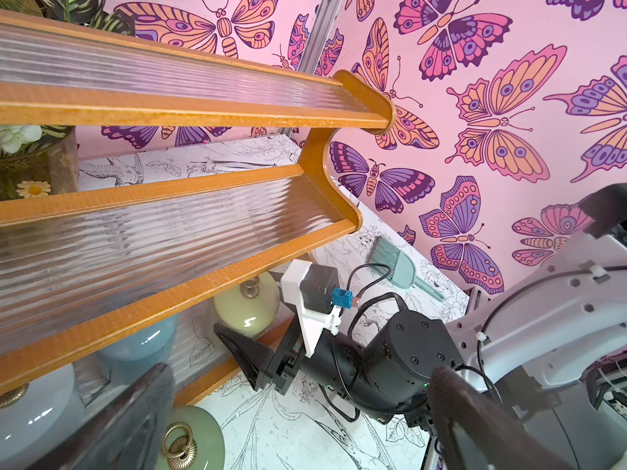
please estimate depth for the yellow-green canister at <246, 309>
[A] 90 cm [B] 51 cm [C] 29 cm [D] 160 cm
[C]
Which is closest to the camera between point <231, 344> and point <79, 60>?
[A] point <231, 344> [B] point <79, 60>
[B]
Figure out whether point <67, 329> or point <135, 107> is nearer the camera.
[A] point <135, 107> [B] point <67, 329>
[A]
